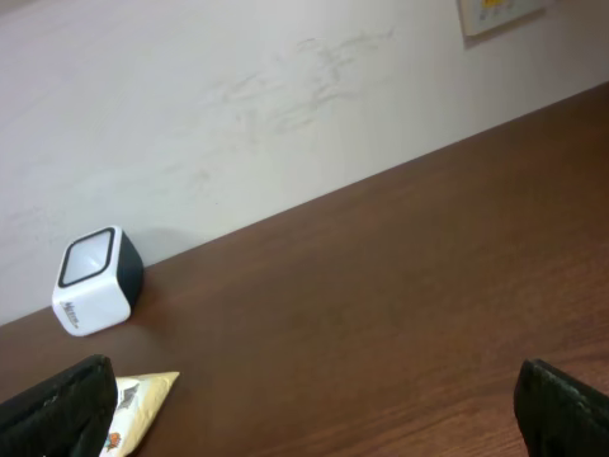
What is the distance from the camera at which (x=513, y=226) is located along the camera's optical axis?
0.41m

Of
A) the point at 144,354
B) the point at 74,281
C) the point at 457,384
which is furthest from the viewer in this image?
the point at 74,281

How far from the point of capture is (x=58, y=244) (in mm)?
621

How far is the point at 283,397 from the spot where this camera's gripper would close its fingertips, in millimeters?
253

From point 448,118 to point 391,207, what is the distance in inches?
7.75

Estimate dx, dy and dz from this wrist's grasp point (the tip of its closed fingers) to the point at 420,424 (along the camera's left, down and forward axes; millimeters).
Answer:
(-74, 93, 171)

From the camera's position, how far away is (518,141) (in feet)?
1.86

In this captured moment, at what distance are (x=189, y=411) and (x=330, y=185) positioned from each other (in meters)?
0.39

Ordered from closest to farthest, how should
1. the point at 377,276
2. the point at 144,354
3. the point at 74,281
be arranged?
the point at 377,276 → the point at 144,354 → the point at 74,281

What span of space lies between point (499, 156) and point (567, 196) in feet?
0.47

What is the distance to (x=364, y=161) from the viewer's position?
632 mm

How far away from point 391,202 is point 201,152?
0.28 meters

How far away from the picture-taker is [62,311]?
1.677ft

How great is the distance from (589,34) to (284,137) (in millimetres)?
481

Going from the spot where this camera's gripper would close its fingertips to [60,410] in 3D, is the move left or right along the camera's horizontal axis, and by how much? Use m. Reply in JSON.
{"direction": "left", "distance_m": 0.047}

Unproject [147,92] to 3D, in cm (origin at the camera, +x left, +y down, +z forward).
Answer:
(20.9, -18.2, 55.0)

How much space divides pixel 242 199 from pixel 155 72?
8.28 inches

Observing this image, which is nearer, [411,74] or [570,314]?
[570,314]

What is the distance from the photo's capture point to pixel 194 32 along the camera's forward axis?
0.53m

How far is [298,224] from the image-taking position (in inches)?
23.10

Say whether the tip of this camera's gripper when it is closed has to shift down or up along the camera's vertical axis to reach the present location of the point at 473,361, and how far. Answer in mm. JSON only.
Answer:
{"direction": "down", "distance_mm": 60}

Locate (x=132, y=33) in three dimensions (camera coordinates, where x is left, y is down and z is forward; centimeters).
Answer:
(21.6, -24.6, 51.9)

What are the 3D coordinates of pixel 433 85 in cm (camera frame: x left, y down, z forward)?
(-18.9, -21.0, 59.7)

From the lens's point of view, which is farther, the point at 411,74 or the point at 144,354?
the point at 411,74

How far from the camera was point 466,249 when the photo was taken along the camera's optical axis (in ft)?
1.32

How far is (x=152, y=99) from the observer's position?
1.822 ft
